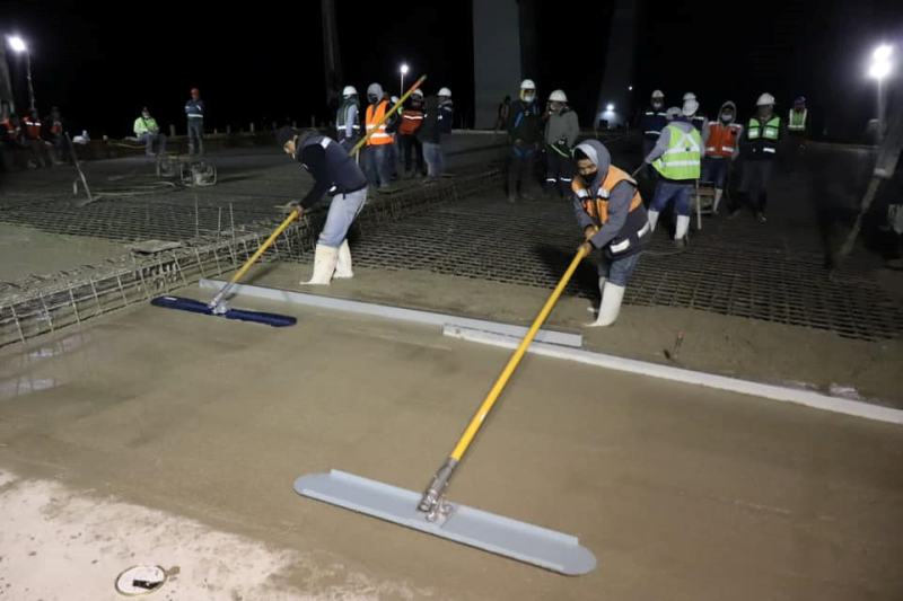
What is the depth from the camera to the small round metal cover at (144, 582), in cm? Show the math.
Opposite edges: (114, 580), (166, 580)
Physical size across the line of sight ≈ 17.2 cm
Size in pixels = 166 - 114 = 52 px
Focal length ≈ 640 px
Distance from the camera = focal length × physical size / size in pixels = 640 × 17.2 / 52 = 211.7 cm
